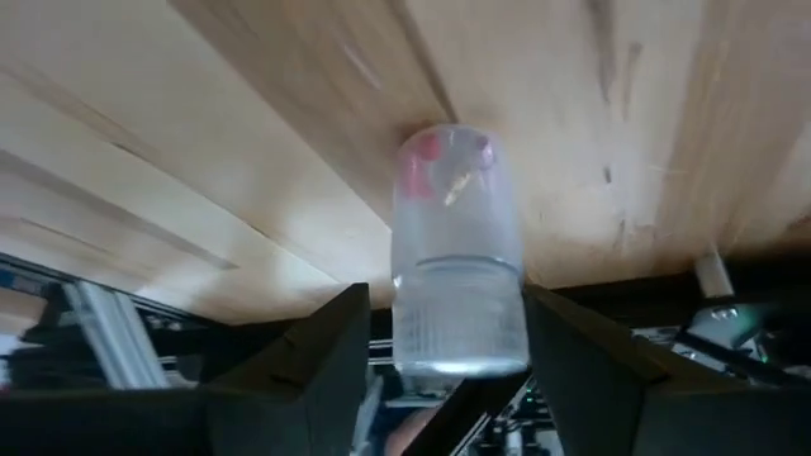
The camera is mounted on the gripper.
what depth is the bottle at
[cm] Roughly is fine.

About 11 cm.

